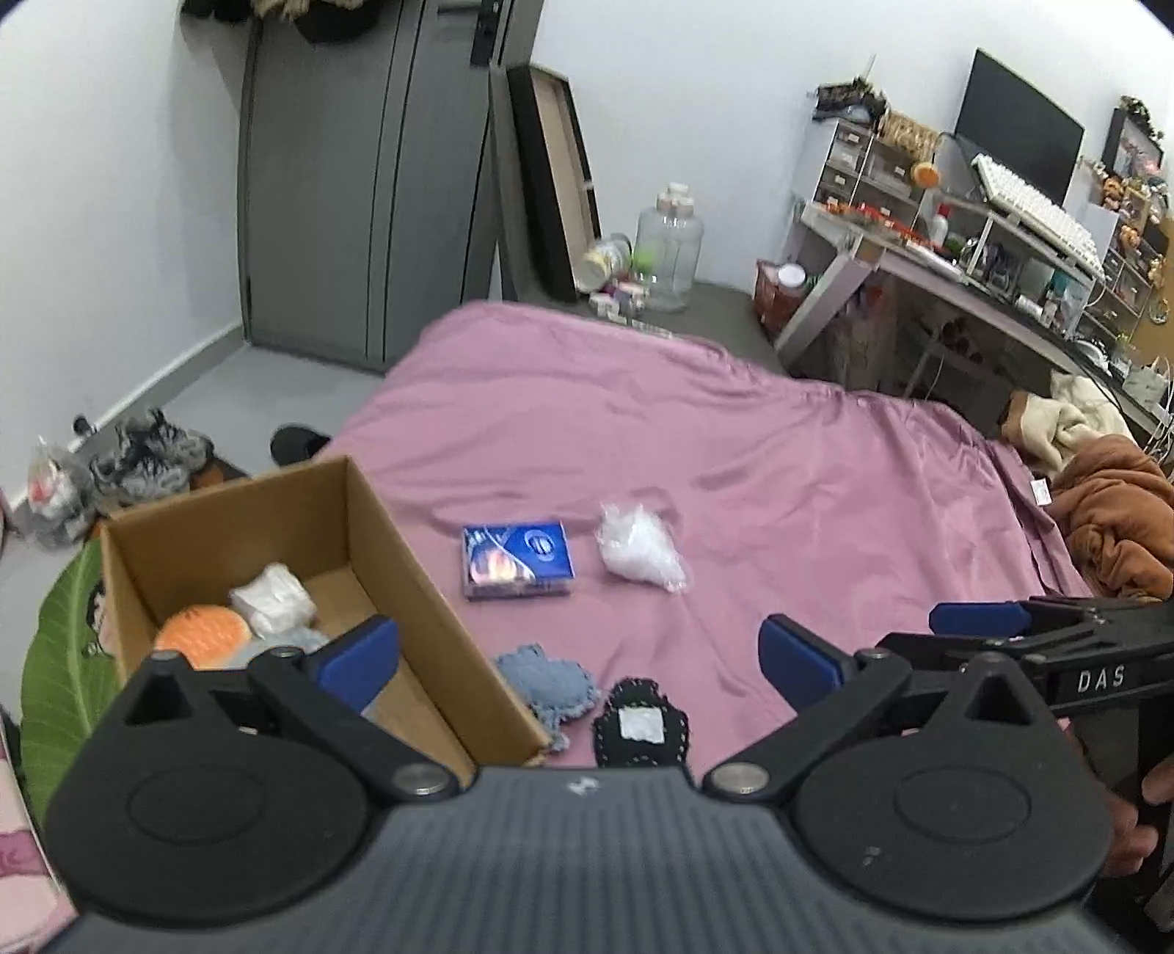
### If we cropped this photo down to only its right half, would the part of the pink cloth near [829, 508] still be in it?
A) no
B) yes
B

### For a narrow frame that holds only half the photo, right or left, which half should go in so the part of the cardboard box near [173, 555] is included?
A) left
B) right
A

### Taking x to grow rightward, would the offset dx = x_centre - x_object for the cardboard box near [173, 555] be positive or negative?
A) positive
B) negative
A

